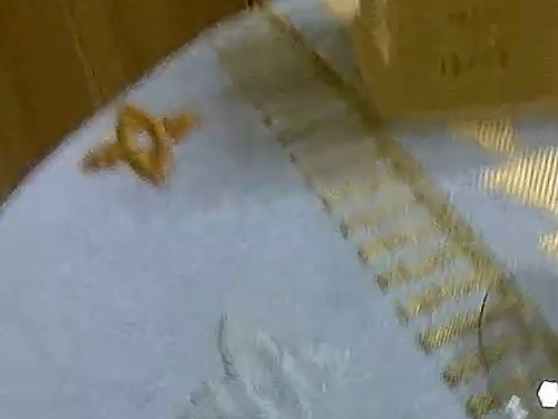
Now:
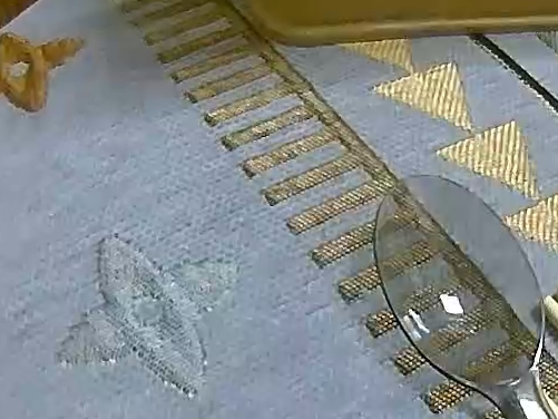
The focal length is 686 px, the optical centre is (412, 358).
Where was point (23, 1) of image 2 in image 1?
[143, 66]
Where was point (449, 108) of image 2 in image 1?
[551, 197]
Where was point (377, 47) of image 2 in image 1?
[484, 132]
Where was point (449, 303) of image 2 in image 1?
[546, 390]
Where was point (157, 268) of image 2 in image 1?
[276, 345]
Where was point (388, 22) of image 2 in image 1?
[496, 106]
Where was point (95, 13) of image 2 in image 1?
[214, 89]
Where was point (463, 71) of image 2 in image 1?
out of view
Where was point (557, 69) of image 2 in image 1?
out of view
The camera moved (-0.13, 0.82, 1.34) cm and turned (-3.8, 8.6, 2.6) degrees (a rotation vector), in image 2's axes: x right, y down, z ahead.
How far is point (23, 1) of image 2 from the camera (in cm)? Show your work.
Match in image 1: (143, 66)
Lens distortion: too large to triangulate
Depth: about 34.3 cm
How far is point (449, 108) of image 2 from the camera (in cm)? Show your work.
Match in image 1: (551, 197)
Lens distortion: too large to triangulate
Depth: about 18.8 cm
